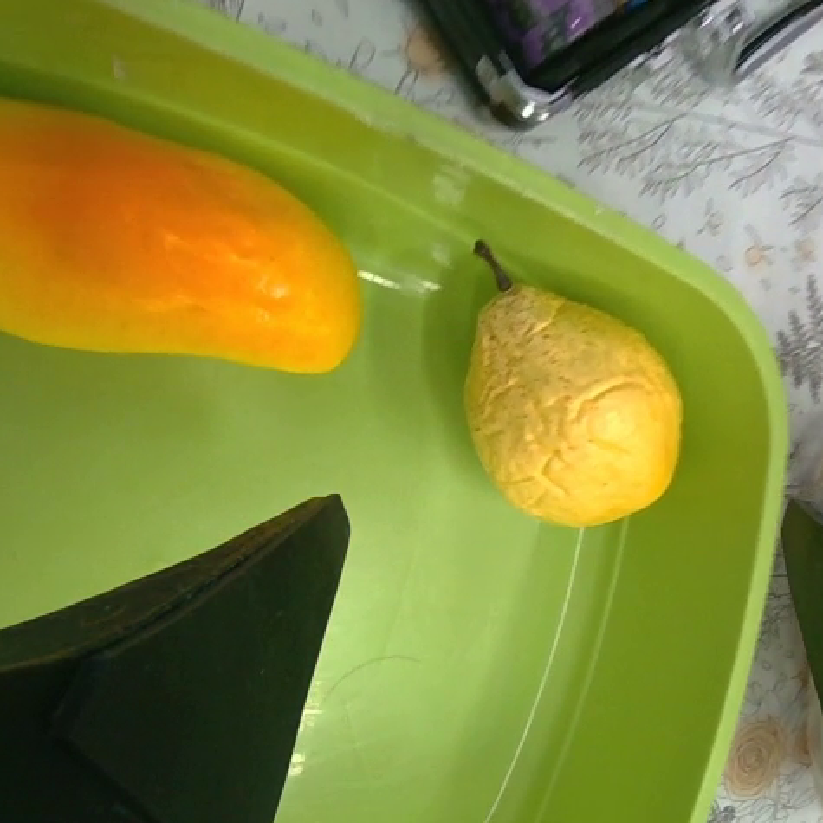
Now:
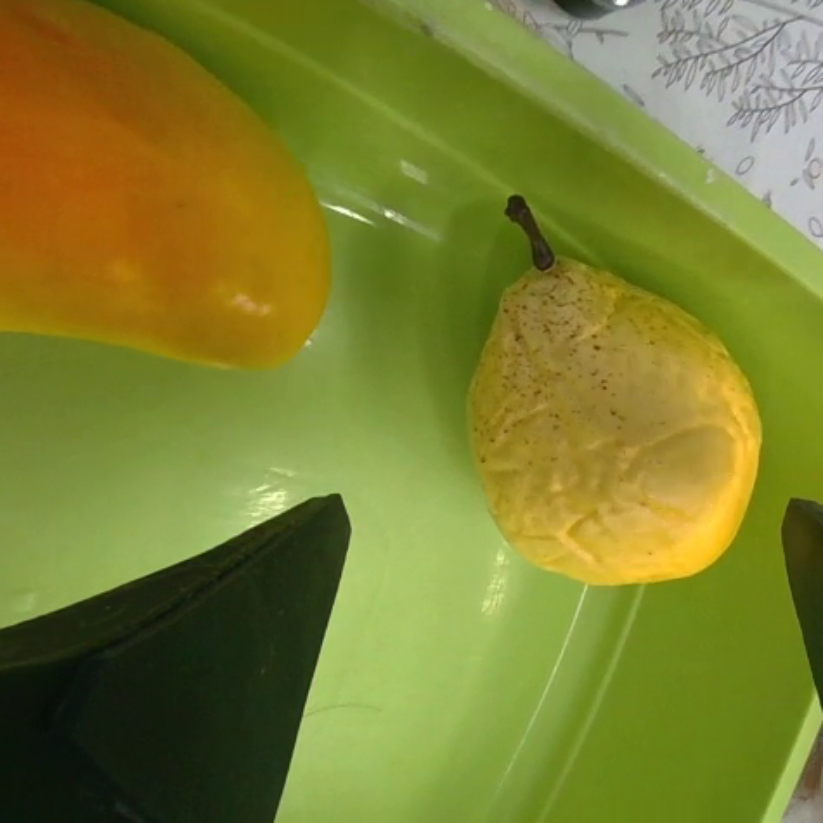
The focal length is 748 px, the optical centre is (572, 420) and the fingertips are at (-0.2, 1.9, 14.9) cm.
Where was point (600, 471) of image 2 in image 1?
[557, 419]
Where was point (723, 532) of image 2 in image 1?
[659, 467]
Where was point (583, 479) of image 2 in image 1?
[546, 427]
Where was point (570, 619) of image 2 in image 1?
[571, 563]
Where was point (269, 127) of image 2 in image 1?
[321, 219]
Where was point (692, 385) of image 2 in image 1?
[615, 356]
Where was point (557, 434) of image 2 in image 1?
[524, 398]
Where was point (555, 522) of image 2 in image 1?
[531, 464]
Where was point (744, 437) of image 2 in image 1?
[659, 392]
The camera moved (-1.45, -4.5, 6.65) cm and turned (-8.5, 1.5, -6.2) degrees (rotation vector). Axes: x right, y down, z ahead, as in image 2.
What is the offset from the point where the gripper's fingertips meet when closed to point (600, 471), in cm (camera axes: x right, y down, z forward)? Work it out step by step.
Match in image 1: (557, 419)
Lens distortion: small
Without the rotation = (557, 419) rotated by (8.5, -1.5, 6.2) degrees = (543, 305)
Shift in y = 305 - 471 = -166 px
Pixels from centre = 305 - 420 = -115 px
Depth = (focal length * move down - pixels from centre * move ahead) / shift = (748 * (-4.5) - (-115) * 6.65) / (-166) = (-3366 - (-764.75)) / (-166) = -2601.25 / (-166) = 15.7 cm
Right of the camera = (x - centre x) * depth / focal length = (600 - 572) * 15.7 / 748 = 0.6 cm
Down from the camera = (y - centre y) * depth / focal length = (471 - 420) * 15.7 / 748 = 1.1 cm
From the fingertips = (right, down, depth) - fingertips = (0.6, 1.1, 15.7) - (-0.2, 1.9, 14.9) = (0.8, -0.8, 0.8) cm
Between the fingers? maybe
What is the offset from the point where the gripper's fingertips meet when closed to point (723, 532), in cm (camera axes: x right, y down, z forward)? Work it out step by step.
Match in image 1: (659, 467)
Lens distortion: small
Without the rotation = (659, 467) rotated by (8.5, -1.5, 6.2) degrees = (640, 364)
Shift in y = 364 - 532 = -168 px
Pixels from centre = 364 - 420 = -56 px
Depth = (focal length * move down - pixels from centre * move ahead) / shift = (748 * (-4.5) - (-56) * 6.65) / (-168) = (-3366 - (-372.4)) / (-168) = -2993.6 / (-168) = 17.8 cm
Right of the camera = (x - centre x) * depth / focal length = (723 - 572) * 17.8 / 748 = 3.6 cm
Down from the camera = (y - centre y) * depth / focal length = (532 - 420) * 17.8 / 748 = 2.7 cm
From the fingertips = (right, down, depth) - fingertips = (3.6, 2.7, 17.8) - (-0.2, 1.9, 14.9) = (3.8, 0.8, 2.9) cm
Between the fingers? no
